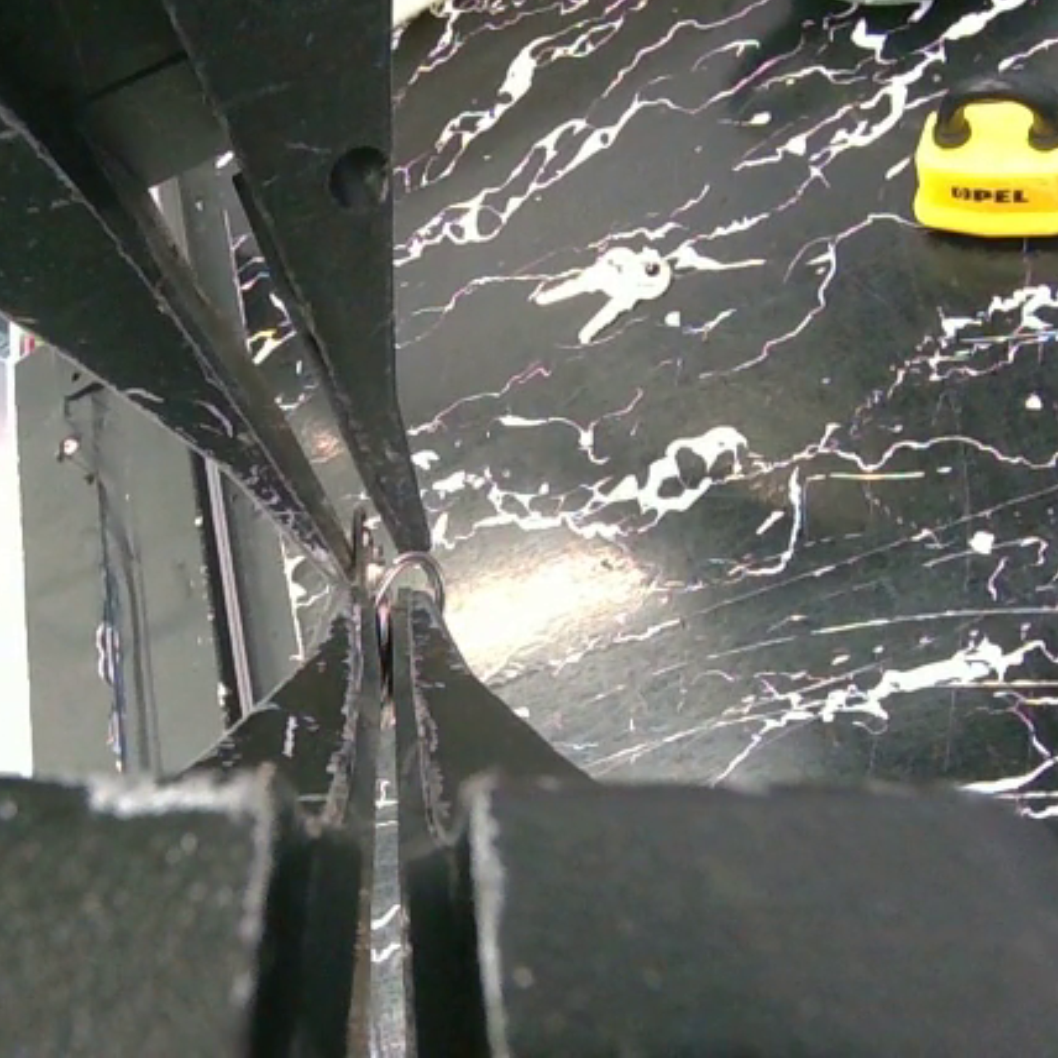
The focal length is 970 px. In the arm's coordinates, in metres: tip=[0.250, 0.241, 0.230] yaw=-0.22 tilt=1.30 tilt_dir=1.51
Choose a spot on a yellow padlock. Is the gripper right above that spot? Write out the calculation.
Yellow padlock: pixel (1002, 154)
Spot straight below the gripper: (704, 744)
Error right in the image ≈ 0.121 m
Error up in the image ≈ 0.165 m
Image right, in the arm's axes = (cos(yaw), sin(yaw)) = (cos(-0.22), sin(-0.22)) = (0.976, -0.218)
Image up, in the arm's axes = (-sin(yaw), cos(yaw)) = (0.218, 0.976)
Move = error right · image right + error up · image up = 0.121 · (0.976, -0.218) + 0.165 · (0.218, 0.976) = (0.154, 0.135) m
Goal = tip + move = (0.250, 0.241) + (0.154, 0.135) = (0.404, 0.376) m
Length of the move = √(0.154² + 0.135²) = 0.205 m
Lined up (within 0.02 m)? 0.205 ≥ 0.02, so no
